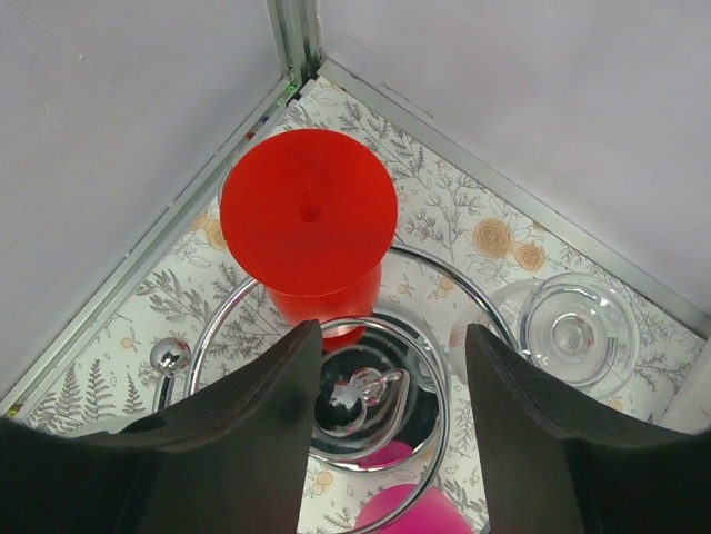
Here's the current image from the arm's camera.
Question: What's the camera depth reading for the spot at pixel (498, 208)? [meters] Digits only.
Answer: 0.462

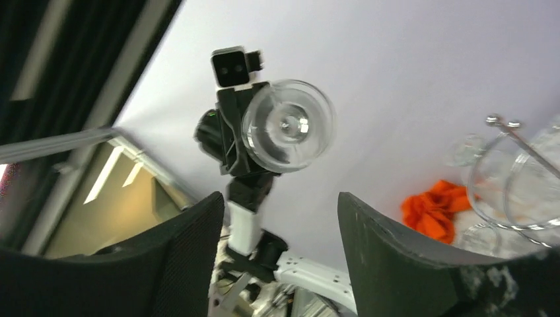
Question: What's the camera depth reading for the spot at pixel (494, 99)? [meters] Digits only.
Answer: 0.699

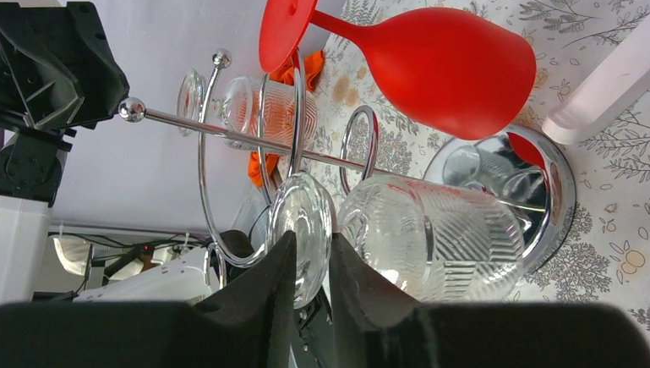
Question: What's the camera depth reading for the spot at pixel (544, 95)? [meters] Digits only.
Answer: 0.317

